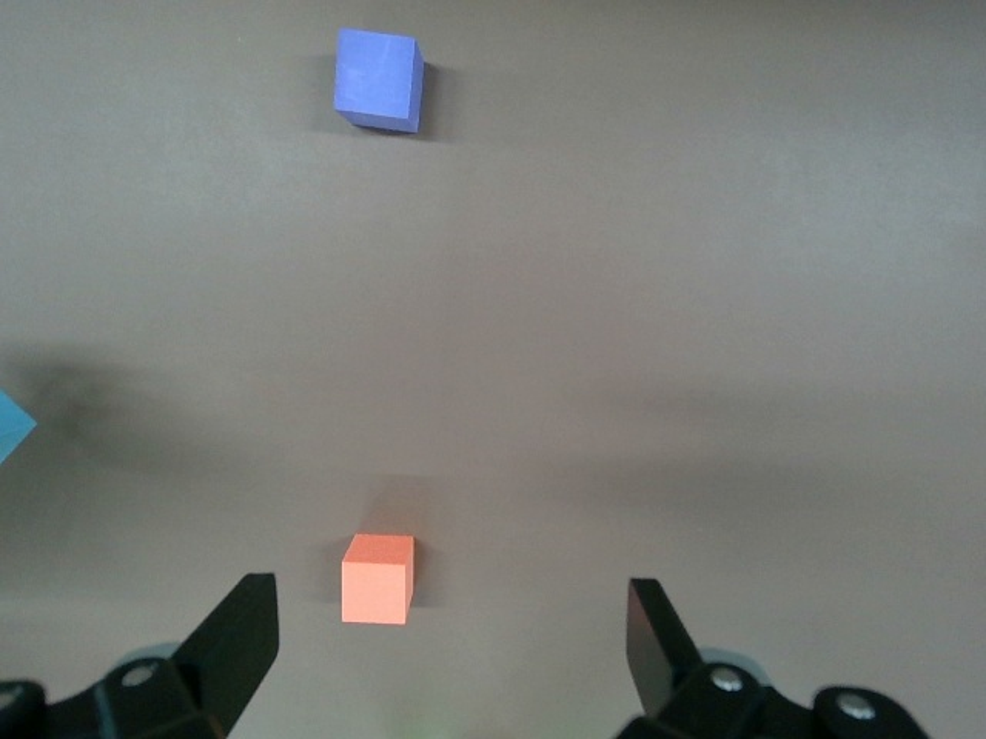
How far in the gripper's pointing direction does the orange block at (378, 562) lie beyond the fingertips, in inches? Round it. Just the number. 15
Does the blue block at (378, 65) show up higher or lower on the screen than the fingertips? higher
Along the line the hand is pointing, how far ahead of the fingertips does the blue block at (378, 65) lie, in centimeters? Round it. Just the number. 33
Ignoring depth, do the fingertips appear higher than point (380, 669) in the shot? yes
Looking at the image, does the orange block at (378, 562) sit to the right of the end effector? no
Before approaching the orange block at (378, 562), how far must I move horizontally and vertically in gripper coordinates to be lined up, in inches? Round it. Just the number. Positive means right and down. [-4, 7]
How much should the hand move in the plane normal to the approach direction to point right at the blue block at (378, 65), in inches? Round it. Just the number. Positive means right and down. [-3, -10]
